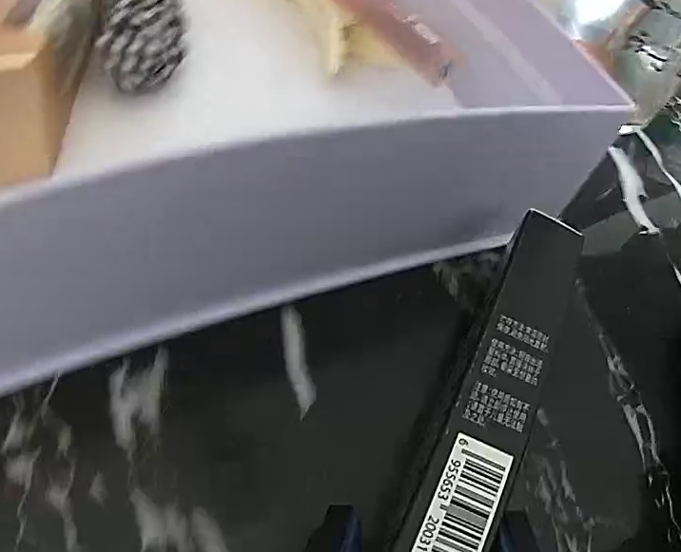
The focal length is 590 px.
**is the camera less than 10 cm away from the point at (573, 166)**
No.

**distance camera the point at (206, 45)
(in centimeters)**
21.1 cm.

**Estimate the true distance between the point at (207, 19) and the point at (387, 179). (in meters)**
0.141 m.

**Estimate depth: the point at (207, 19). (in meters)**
0.222 m.

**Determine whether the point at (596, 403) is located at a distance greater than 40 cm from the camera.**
No.

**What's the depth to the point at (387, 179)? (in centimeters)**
13.2 cm.

